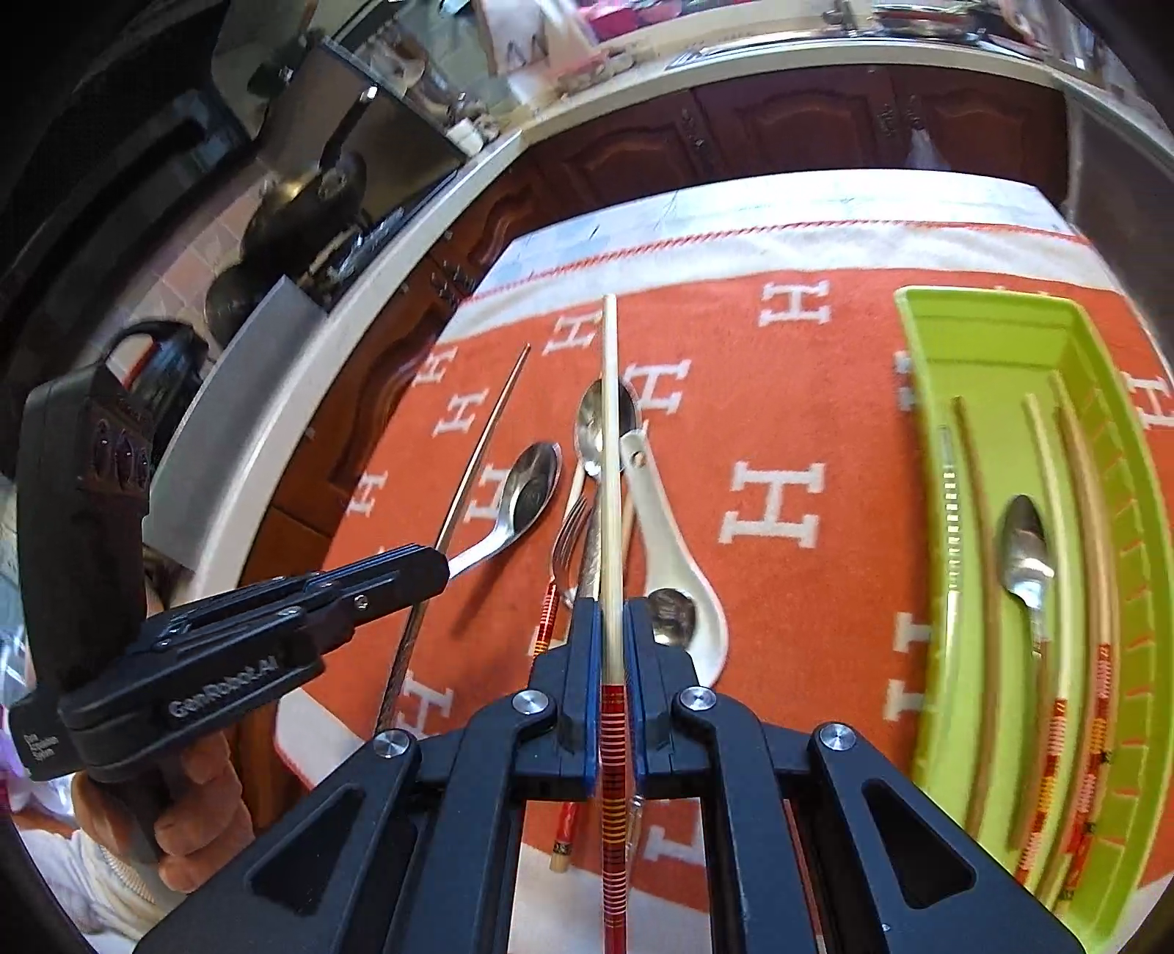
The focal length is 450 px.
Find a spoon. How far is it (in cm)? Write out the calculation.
Location: (532, 481)
Edge pixels: (476, 565), (557, 444)
Apparent size = sqrt((557 - 476)^2 + (565 - 444)^2) = 146 px
Actual size: about 9.0 cm
Distance = focal length * actual size / apparent size = 450 * 9.0 / 146 = 27.7 cm
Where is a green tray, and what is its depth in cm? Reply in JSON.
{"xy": [976, 349], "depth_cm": 17.2}
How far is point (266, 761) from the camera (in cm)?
32.6
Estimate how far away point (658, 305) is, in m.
0.316
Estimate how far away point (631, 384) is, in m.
0.287
